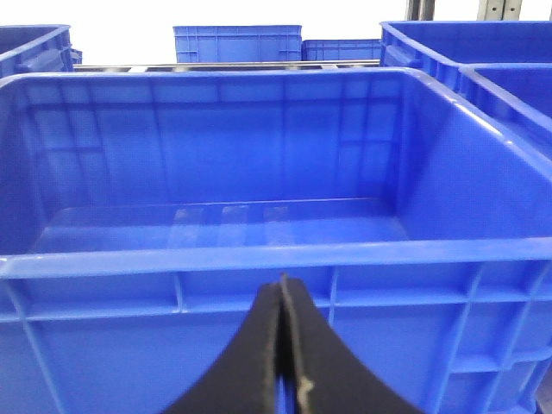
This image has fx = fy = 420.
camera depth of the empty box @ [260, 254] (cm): 18
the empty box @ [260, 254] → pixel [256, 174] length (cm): 29
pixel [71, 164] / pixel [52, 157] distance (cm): 2
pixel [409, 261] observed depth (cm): 17
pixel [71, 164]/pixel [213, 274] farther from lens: pixel [71, 164]
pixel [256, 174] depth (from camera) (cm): 47
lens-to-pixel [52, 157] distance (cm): 44
